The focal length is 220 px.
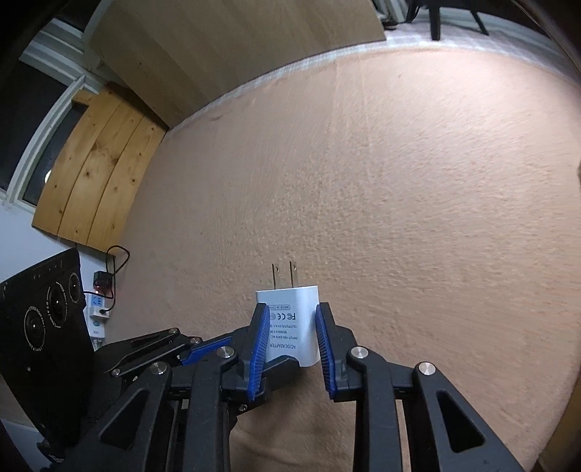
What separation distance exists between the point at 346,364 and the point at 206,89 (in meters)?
0.55

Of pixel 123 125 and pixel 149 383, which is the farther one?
pixel 123 125

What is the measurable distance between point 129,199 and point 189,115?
25.9 centimetres

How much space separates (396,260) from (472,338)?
3.05 inches

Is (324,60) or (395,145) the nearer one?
(395,145)

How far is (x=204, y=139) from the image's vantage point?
1.120 ft

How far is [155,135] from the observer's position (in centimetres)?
47.1

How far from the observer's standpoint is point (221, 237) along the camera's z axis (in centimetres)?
23.4

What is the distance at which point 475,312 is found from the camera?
10.1 centimetres

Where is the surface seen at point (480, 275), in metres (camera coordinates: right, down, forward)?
(0.122, 0.016, 0.106)

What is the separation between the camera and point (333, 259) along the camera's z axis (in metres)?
0.16

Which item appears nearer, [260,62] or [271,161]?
[271,161]

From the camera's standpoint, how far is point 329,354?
0.258 ft

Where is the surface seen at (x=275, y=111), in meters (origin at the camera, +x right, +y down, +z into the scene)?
(-0.022, -0.188, 0.261)

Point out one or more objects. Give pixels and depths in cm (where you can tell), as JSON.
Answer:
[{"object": "wooden board", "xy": [97, 174]}, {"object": "cable", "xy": [114, 284]}, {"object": "white plug adapter", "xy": [290, 319], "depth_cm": 12.0}]

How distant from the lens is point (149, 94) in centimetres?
38.8

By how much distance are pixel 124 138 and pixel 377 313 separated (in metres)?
0.65

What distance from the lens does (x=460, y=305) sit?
10.9cm
